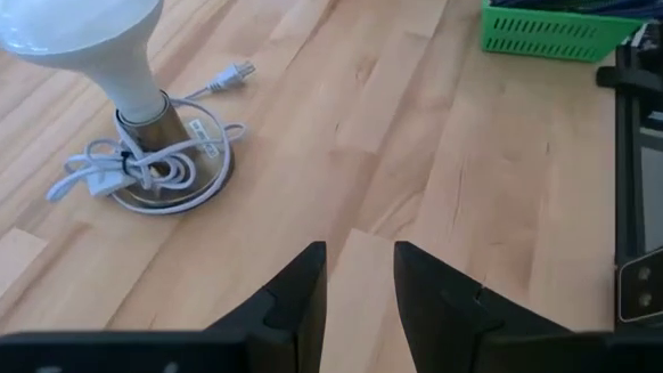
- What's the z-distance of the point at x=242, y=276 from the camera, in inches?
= 11
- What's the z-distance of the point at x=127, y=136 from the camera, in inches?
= 10
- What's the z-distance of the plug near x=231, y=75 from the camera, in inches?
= 15
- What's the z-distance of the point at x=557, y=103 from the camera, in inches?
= 15
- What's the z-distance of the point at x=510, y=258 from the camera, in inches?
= 11
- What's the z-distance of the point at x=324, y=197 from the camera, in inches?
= 13
